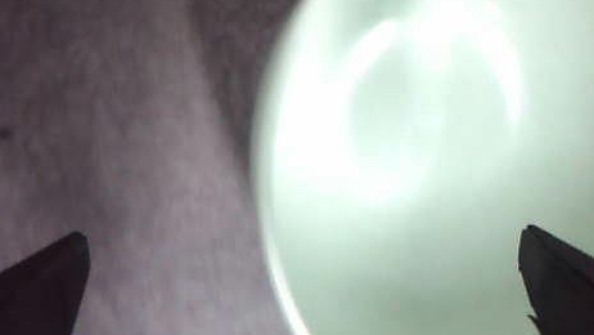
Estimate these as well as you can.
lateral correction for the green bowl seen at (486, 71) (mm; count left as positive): -60
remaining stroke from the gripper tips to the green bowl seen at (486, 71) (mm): 83
